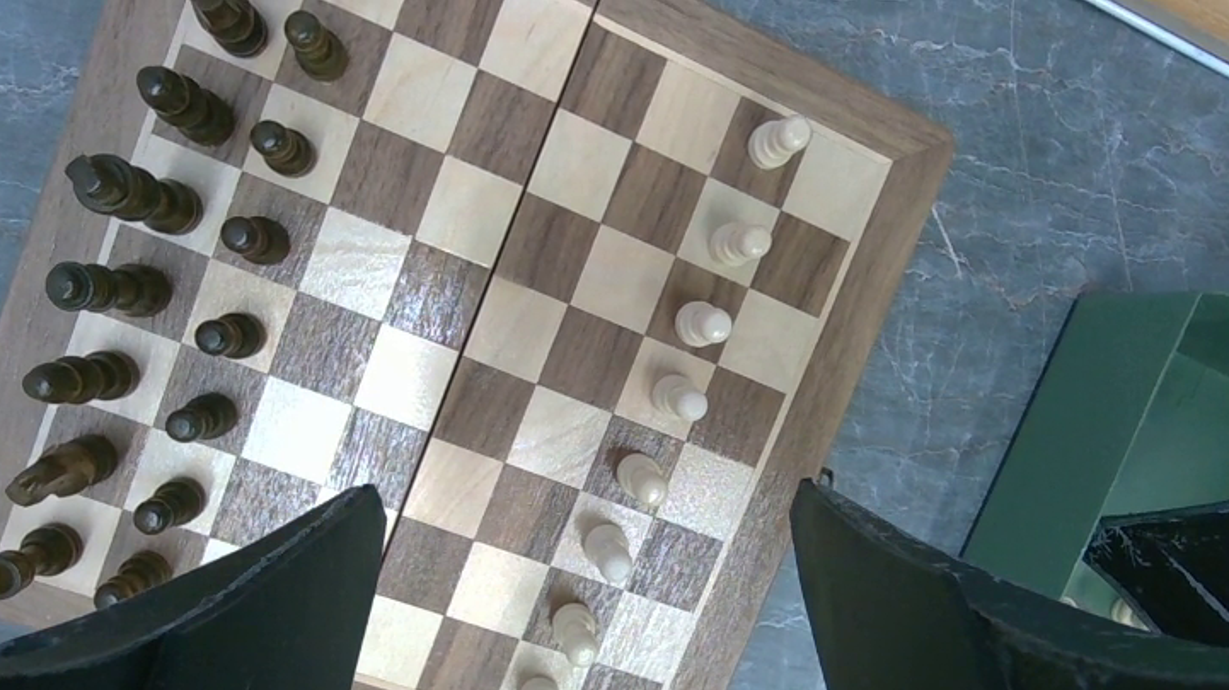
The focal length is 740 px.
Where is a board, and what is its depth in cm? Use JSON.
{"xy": [532, 125], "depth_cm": 25.3}
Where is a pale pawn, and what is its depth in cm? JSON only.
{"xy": [783, 135], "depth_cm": 24.1}
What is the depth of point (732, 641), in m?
0.29
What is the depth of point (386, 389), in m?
0.26
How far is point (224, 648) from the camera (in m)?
0.08
